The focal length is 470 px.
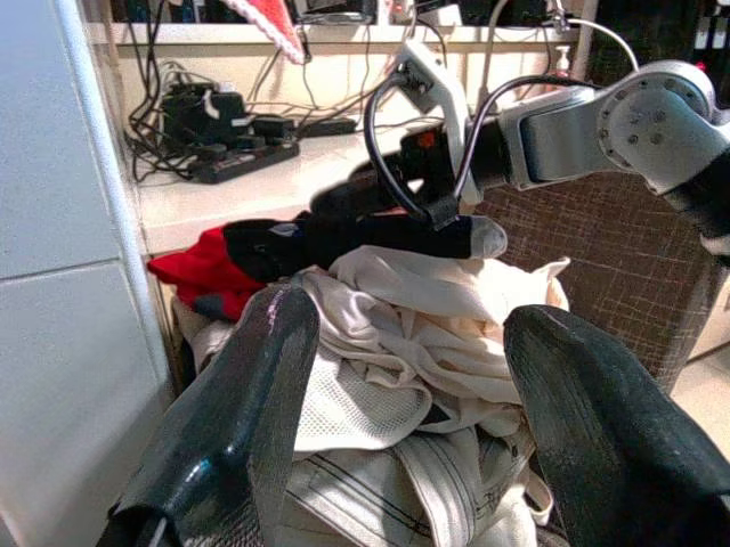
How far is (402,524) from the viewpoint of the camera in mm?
325

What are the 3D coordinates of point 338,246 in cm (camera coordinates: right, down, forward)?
(-2.4, -2.3, 35.9)

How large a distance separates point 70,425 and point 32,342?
7.7 centimetres

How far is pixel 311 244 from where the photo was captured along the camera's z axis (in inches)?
14.13

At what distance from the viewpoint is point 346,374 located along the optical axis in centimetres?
33.7

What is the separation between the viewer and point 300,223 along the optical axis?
36.5 centimetres

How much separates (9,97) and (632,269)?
59.7 cm

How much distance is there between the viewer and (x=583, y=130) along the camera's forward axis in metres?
0.28

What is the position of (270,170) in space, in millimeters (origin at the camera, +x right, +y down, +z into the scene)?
(-170, -184, 802)

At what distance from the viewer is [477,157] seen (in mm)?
313

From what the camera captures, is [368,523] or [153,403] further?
[153,403]

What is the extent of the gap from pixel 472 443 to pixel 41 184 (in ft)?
1.13

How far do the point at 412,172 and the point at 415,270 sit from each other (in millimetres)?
75

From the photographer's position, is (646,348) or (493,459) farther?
(646,348)

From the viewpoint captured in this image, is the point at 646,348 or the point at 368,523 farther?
the point at 646,348

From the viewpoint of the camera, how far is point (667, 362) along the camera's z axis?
51.0 centimetres

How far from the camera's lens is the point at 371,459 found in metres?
0.34

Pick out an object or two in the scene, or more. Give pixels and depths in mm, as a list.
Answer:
- white shelf (240, 195): 693 mm
- black power strip (233, 160): 777 mm
